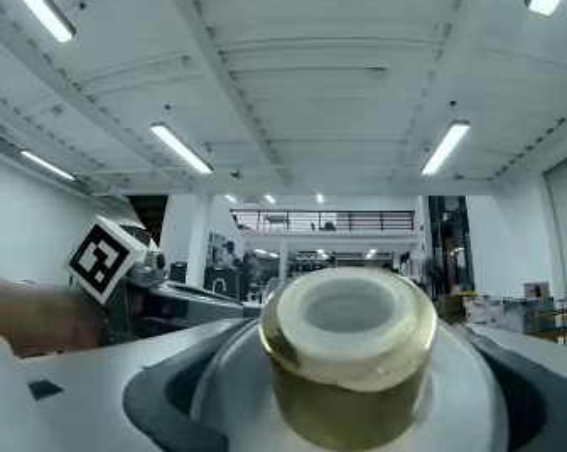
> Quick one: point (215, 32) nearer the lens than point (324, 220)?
yes
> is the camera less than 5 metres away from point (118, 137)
yes
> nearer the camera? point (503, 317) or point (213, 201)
point (503, 317)
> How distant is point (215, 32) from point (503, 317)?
5.20 metres
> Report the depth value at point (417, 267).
5.25 metres
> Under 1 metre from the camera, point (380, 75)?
no
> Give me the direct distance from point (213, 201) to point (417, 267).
4.58 metres
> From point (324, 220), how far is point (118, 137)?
4.06 metres
